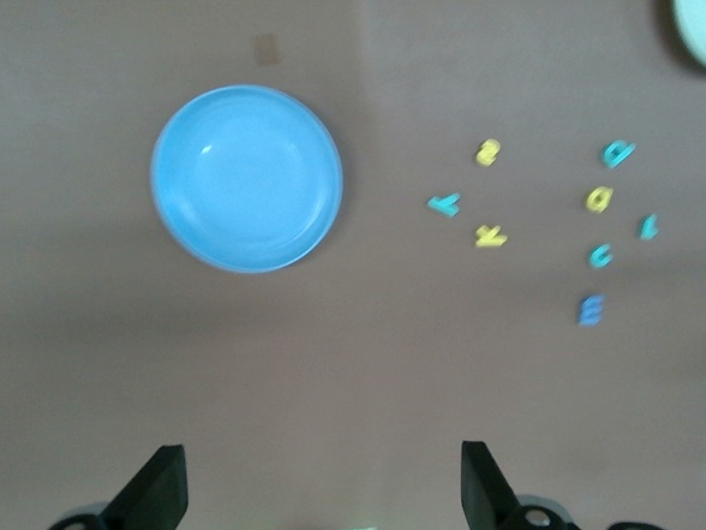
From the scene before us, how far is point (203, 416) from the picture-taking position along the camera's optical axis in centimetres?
59.5

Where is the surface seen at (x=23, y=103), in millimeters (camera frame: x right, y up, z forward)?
(-341, 167, 483)

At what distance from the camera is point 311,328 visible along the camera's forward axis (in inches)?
22.66

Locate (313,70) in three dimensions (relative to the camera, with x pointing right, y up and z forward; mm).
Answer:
(-42, 207, 500)

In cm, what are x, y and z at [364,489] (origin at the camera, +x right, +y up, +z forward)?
(1.6, -31.6, 64.5)

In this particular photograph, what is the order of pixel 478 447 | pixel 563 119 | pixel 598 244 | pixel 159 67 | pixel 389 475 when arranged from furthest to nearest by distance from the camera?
pixel 389 475 > pixel 598 244 > pixel 563 119 > pixel 159 67 > pixel 478 447

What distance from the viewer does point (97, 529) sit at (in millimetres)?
102

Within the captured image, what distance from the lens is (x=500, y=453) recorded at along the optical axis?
0.650m

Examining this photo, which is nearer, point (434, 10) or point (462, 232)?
point (434, 10)

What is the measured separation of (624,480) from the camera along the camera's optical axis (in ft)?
2.235

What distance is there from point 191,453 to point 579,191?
59.4cm

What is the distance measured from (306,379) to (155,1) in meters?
0.450

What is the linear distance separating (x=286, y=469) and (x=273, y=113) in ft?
1.501

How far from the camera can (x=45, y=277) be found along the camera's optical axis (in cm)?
53.1

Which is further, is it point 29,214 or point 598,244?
point 598,244

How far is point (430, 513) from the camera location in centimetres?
66.7

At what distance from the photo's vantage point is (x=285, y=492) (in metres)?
0.635

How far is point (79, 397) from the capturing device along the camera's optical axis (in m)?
0.573

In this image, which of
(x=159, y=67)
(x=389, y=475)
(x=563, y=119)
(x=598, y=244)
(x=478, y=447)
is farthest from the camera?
(x=389, y=475)

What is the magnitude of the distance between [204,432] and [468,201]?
44.4cm

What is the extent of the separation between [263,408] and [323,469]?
126 millimetres

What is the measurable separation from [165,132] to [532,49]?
40.5 centimetres

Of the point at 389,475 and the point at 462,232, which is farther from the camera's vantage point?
the point at 389,475
